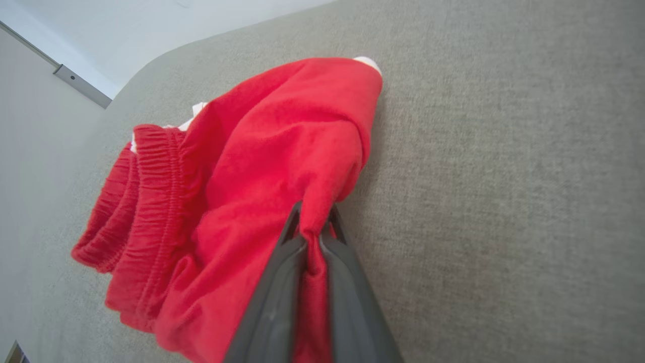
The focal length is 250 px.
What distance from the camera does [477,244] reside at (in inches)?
3.34

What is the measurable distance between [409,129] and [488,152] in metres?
0.03

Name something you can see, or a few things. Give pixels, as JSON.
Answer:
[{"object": "shorts", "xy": [262, 166]}]

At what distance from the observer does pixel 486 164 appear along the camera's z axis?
94mm

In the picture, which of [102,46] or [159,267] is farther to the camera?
[102,46]

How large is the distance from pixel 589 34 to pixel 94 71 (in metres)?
1.03

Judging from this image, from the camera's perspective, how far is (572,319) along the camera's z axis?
0.07m

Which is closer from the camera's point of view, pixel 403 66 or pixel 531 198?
pixel 531 198

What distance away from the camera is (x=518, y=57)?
107 millimetres

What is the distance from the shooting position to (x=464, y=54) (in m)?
0.12

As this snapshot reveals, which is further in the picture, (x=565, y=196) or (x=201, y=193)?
(x=201, y=193)

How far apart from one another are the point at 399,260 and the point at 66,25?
938mm

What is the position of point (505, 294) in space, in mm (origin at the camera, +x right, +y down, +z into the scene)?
(58, 30, 77)

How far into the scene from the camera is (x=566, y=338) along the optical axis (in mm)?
67

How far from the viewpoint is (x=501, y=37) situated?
11.5 cm

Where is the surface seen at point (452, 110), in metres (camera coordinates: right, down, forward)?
(0.057, -0.040, 0.108)

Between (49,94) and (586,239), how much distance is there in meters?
1.23

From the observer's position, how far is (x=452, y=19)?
13.2 cm
